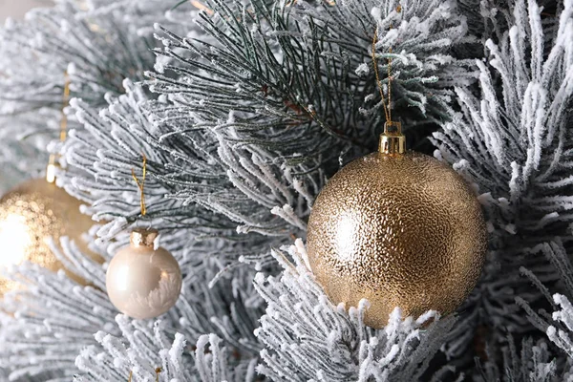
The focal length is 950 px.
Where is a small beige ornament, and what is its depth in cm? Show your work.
Position in the image: (143, 271)
Edge pixels: (143, 155), (143, 319)
Size in the image = 319 − 155 = 164 px
True size ≈ 8.0 cm
Depth = focal length × true size ÷ size in the image = 950 × 8.0 ÷ 164 = 46.3 cm
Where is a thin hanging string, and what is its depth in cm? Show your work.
Position in the image: (378, 78)
Edge pixels: (376, 27), (390, 121)
Size in the image = √((390 − 376)² + (121 − 27)²) = 95 px
True size ≈ 4.2 cm
Depth = focal length × true size ÷ size in the image = 950 × 4.2 ÷ 95 = 42.0 cm
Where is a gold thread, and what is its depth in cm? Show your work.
Position in the image: (62, 131)
Edge pixels: (50, 182), (67, 72)
Size in the image = √((67 − 50)² + (182 − 72)²) = 111 px
True size ≈ 6.3 cm
Depth = focal length × true size ÷ size in the image = 950 × 6.3 ÷ 111 = 53.9 cm
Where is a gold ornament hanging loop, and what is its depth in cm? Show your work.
Position in the image: (395, 134)
Edge pixels: (376, 27), (394, 154)
Size in the image = √((394 − 376)² + (154 − 27)²) = 128 px
True size ≈ 5.3 cm
Depth = focal length × true size ÷ size in the image = 950 × 5.3 ÷ 128 = 39.3 cm
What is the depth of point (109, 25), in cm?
54.2
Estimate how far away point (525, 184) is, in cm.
41.4
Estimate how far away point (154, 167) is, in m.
0.462
